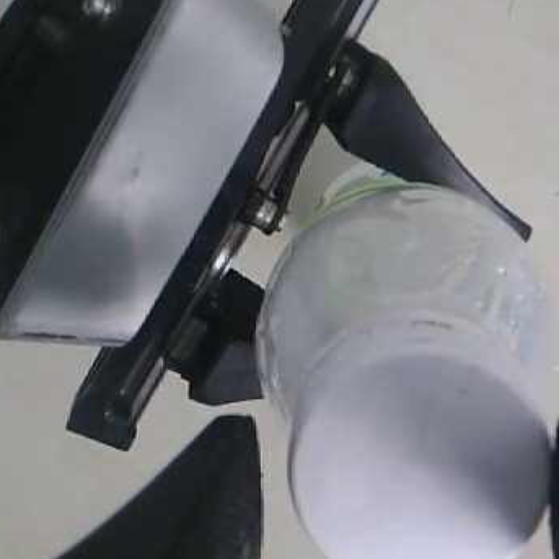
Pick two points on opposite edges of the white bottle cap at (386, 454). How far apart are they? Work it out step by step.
Real size ≈ 3.8 cm
Edges: (290, 454), (550, 454)
Size in pixels = 550 − 290 = 260 px
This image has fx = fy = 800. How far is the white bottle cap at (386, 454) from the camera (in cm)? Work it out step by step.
Depth = focal length × real size / size in pixels = 800 × 3.8 / 260 = 11.7 cm
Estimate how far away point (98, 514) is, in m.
0.358
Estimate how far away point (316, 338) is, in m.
0.150
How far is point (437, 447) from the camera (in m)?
0.118
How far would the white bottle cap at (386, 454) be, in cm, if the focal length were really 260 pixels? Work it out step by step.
Depth = focal length × real size / size in pixels = 260 × 3.8 / 260 = 3.8 cm
